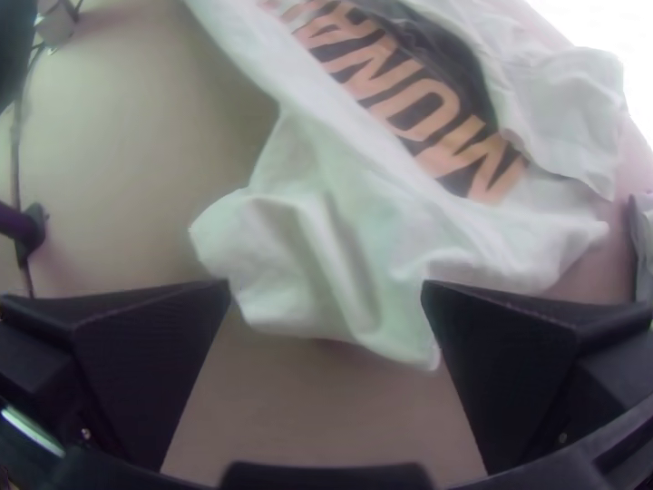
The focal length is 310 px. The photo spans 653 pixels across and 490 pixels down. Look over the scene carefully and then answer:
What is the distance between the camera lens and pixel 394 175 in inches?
6.33

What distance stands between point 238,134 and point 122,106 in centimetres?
13.7

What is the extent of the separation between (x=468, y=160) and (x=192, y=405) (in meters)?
0.282

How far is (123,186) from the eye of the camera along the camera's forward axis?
217mm

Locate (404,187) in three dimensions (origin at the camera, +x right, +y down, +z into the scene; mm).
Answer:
(41, -30, 158)

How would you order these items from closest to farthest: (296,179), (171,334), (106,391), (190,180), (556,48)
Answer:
(106,391)
(171,334)
(296,179)
(190,180)
(556,48)

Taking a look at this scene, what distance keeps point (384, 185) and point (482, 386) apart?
0.373 feet

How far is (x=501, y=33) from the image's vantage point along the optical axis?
0.825 feet

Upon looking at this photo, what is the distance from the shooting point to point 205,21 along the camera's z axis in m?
0.248

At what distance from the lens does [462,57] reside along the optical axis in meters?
0.246

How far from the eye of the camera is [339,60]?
250 millimetres

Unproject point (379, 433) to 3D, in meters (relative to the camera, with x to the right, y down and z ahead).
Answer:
(0.036, 0.131, 0.185)

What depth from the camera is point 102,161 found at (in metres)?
0.222

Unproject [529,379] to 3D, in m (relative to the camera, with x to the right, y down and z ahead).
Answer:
(0.044, 0.031, 0.053)

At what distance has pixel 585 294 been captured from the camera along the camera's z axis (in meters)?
0.209

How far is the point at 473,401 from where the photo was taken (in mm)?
75

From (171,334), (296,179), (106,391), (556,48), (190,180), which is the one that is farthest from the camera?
(556,48)

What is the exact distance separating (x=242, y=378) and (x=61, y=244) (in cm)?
19.8

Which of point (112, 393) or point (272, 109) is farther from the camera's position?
point (272, 109)

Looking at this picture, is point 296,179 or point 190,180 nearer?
point 296,179

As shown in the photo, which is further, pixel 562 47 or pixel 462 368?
pixel 562 47

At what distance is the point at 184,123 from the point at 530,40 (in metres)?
0.386

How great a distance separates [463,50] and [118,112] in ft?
1.149
